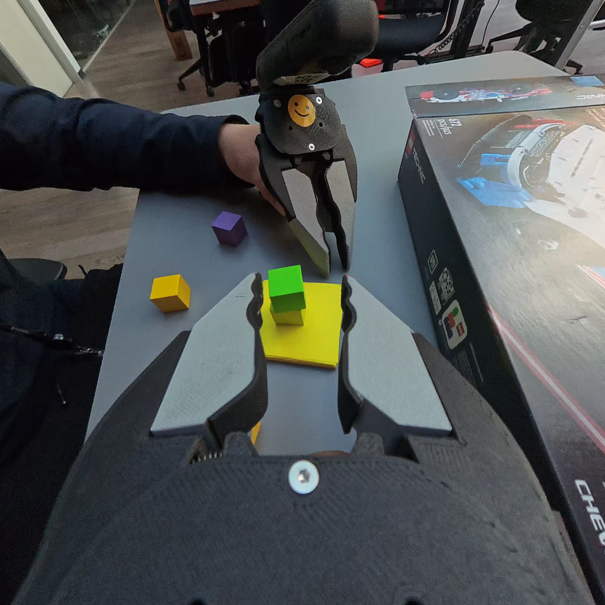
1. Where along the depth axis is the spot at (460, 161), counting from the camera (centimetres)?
22.9 centimetres
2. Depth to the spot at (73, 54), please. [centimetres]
317.2 centimetres
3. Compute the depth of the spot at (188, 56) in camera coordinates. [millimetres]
3003 millimetres
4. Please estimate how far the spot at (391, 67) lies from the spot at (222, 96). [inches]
61.3 inches
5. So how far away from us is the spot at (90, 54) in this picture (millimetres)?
3446 millimetres
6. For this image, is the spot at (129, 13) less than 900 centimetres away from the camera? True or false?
True
